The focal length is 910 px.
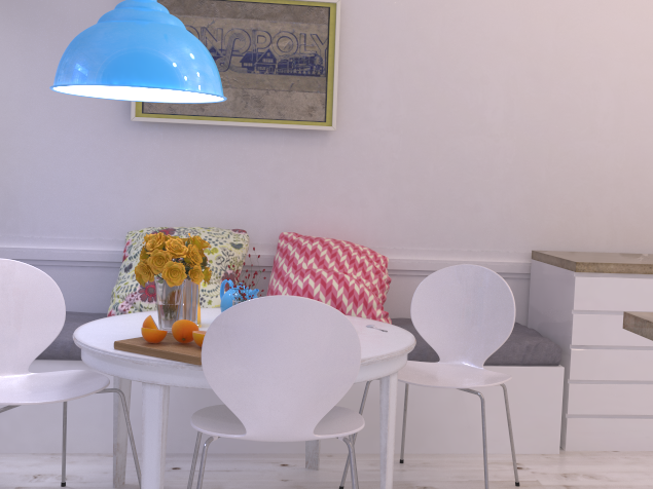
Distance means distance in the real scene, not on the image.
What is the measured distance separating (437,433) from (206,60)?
1885mm

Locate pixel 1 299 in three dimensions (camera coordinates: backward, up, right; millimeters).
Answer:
(-3175, -188, -1106)

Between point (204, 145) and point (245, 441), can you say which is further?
point (204, 145)

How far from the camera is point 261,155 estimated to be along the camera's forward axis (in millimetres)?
4484

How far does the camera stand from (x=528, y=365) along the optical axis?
392cm

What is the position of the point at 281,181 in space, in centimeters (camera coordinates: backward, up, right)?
(-450, 31, -22)

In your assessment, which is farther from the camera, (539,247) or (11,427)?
(539,247)

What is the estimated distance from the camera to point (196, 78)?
9.52ft

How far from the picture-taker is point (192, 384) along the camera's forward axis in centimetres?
260

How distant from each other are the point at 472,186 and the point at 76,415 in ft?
7.11

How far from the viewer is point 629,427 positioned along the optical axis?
157 inches

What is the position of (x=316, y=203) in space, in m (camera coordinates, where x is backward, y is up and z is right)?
(-4.52, 0.20, -0.05)

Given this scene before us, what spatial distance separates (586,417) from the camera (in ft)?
13.1

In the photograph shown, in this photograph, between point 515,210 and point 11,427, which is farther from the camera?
point 515,210

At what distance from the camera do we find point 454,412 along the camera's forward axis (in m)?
3.88

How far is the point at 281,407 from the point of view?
248cm

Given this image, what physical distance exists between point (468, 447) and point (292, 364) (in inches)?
66.7

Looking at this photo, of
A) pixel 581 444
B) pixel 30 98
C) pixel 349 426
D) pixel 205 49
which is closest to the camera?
pixel 349 426

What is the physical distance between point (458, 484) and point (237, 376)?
4.56ft

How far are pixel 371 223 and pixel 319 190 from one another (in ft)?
1.01

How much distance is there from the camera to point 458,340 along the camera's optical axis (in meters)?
3.61

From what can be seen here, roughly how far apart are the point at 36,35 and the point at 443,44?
1.94 meters

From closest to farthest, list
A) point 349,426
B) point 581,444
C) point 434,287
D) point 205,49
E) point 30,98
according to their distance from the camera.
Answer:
point 349,426
point 205,49
point 434,287
point 581,444
point 30,98
